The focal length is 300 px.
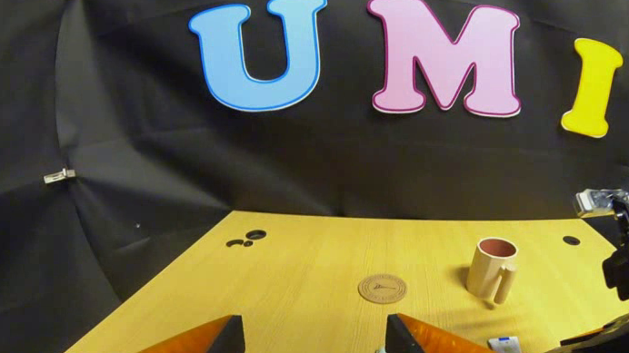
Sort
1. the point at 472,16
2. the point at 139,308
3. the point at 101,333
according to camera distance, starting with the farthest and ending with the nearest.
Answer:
the point at 472,16
the point at 139,308
the point at 101,333

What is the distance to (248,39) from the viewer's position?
1.912 ft

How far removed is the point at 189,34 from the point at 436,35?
57.3 cm

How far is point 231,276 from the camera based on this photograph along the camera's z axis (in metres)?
0.515

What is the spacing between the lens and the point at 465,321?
1.174ft

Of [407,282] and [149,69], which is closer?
[407,282]

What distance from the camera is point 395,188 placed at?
2.282 feet

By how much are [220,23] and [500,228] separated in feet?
2.953

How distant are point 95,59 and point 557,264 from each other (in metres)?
1.294

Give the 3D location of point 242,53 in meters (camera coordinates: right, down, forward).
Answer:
(-0.163, -0.318, 0.593)

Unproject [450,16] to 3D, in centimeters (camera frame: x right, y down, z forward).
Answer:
(29.5, -40.1, 49.5)

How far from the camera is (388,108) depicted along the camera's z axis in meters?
0.604

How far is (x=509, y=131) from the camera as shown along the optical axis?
22.49 inches

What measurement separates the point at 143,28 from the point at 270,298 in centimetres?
80.7

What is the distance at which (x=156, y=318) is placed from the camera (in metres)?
0.379

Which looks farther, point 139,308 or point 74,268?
point 74,268

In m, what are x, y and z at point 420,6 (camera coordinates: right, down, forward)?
(0.228, -0.422, 0.500)

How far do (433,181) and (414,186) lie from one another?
47 mm

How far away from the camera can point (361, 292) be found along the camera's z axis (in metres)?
0.465

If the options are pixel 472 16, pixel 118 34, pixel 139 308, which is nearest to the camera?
pixel 139 308

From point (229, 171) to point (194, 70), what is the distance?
1.009 feet

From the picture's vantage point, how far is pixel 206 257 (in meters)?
0.581
